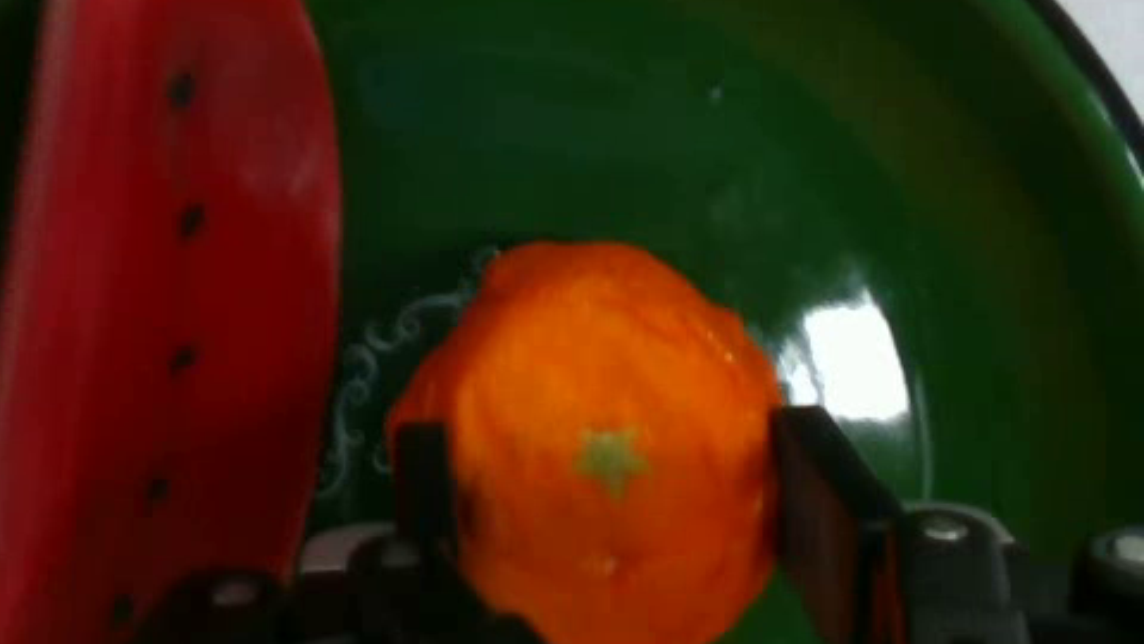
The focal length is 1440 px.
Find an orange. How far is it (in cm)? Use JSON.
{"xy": [601, 397], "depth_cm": 18.9}
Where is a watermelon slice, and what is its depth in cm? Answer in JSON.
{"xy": [168, 316], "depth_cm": 18.8}
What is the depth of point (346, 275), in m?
0.242
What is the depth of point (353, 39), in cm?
23.5
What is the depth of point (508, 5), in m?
0.232
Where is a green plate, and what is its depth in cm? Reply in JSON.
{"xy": [628, 3], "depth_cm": 23.1}
